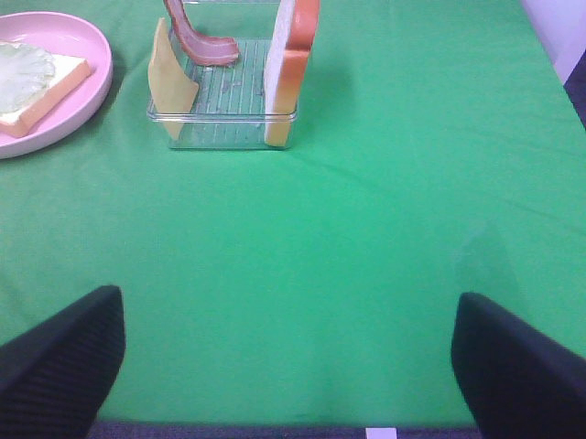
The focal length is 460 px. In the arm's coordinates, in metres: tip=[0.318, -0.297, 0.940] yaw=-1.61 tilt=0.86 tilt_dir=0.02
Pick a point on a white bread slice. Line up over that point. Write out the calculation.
White bread slice: pixel (296, 25)
Spot straight below the gripper: (305, 400)
Error right in the image ~ -0.002 m
Error up in the image ~ 0.250 m
Image right, in the arm's axes = (cos(yaw), sin(yaw)) = (cos(-1.61), sin(-1.61)) = (-0.039, -0.999)
Image up, in the arm's axes = (-sin(yaw), cos(yaw)) = (0.999, -0.039)
Move = error right * image right + error up * image up = -0.002 * (-0.039, -0.999) + 0.250 * (0.999, -0.039) = (0.250, -0.008) m
Goal = tip + move = (0.318, -0.297) + (0.250, -0.008) = (0.568, -0.305) m
Distance to move = sqrt(0.250**2 + (-0.008)**2) = 0.250 m
Lined up before the move (within 0.02 m)? 0.250 >= 0.02, so no
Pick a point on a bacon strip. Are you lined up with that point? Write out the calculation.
Bacon strip: pixel (208, 50)
Spot straight below the gripper: (305, 400)
Error right in the image ~ -0.101 m
Error up in the image ~ 0.359 m
Image right, in the arm's axes = (cos(yaw), sin(yaw)) = (cos(-1.61), sin(-1.61)) = (-0.039, -0.999)
Image up, in the arm's axes = (-sin(yaw), cos(yaw)) = (0.999, -0.039)
Move = error right * image right + error up * image up = -0.101 * (-0.039, -0.999) + 0.359 * (0.999, -0.039) = (0.363, 0.087) m
Goal = tip + move = (0.318, -0.297) + (0.363, 0.087) = (0.681, -0.210) m
Distance to move = sqrt(0.363**2 + 0.087**2) = 0.373 m
Lined up (within 0.02 m)? 0.373 >= 0.02, so no
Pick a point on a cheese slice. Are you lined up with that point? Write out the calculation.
Cheese slice: pixel (174, 91)
Spot straight below the gripper: (305, 400)
Error right in the image ~ -0.120 m
Error up in the image ~ 0.270 m
Image right, in the arm's axes = (cos(yaw), sin(yaw)) = (cos(-1.61), sin(-1.61)) = (-0.039, -0.999)
Image up, in the arm's axes = (-sin(yaw), cos(yaw)) = (0.999, -0.039)
Move = error right * image right + error up * image up = -0.120 * (-0.039, -0.999) + 0.270 * (0.999, -0.039) = (0.274, 0.109) m
Goal = tip + move = (0.318, -0.297) + (0.274, 0.109) = (0.592, -0.188) m
Distance to move = sqrt(0.274**2 + 0.109**2) = 0.295 m
Lined up (within 0.02 m)? 0.295 >= 0.02, so no
